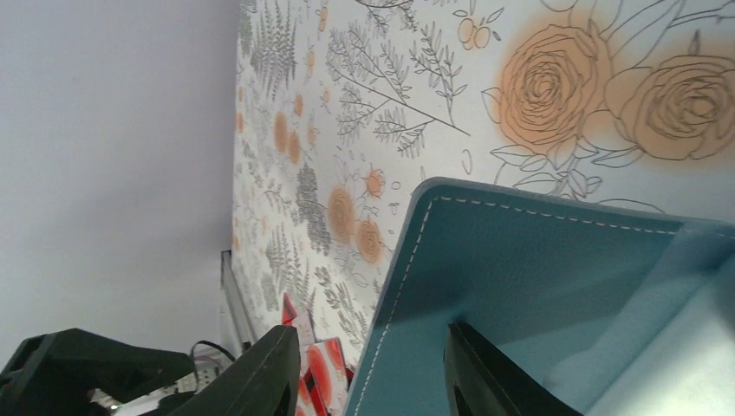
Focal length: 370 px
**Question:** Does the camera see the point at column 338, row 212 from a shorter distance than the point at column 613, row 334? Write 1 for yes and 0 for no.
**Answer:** 0

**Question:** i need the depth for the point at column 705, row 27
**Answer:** ~90 millimetres.

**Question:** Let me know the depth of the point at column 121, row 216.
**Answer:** ~598 millimetres.

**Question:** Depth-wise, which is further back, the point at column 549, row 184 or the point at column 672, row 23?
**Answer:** The point at column 549, row 184.

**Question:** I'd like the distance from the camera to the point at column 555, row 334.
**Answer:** ~100 millimetres.

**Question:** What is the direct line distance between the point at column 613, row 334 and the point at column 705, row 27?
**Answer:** ~81 millimetres.

